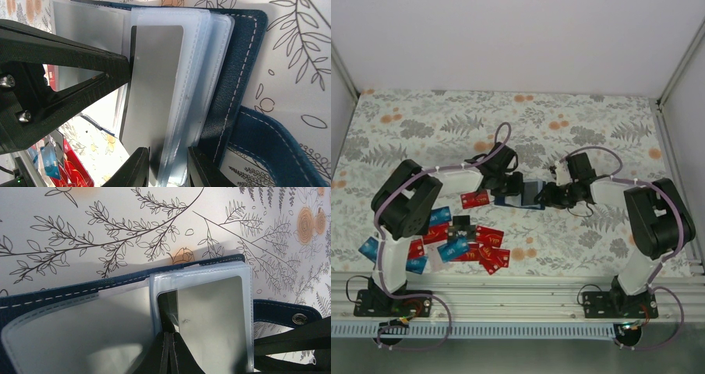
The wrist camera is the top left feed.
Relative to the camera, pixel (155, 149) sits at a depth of 10.0 cm.
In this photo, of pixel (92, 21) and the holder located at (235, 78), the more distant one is pixel (92, 21).
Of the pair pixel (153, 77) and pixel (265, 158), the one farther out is pixel (153, 77).
